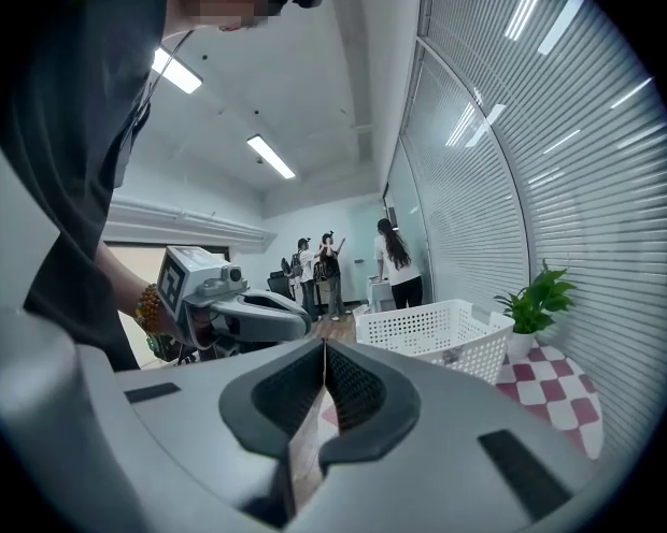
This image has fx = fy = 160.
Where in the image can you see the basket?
(439, 330)

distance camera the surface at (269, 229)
13.2 feet

